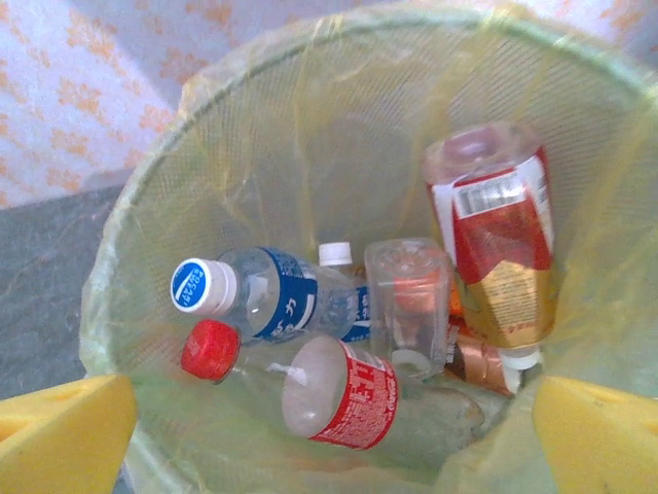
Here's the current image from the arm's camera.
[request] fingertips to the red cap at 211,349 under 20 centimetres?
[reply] Yep
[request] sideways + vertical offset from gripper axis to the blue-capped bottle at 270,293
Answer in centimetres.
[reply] 3.7 to the left; 5.9 down
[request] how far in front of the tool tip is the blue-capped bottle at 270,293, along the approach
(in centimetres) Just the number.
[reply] 13.4
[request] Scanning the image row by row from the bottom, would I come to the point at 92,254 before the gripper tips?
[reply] Nope
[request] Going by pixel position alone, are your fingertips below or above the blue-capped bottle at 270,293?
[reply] Below
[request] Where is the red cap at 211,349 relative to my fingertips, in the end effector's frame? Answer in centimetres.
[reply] 6.4 to the left; 6.9 down; 9.5 forward
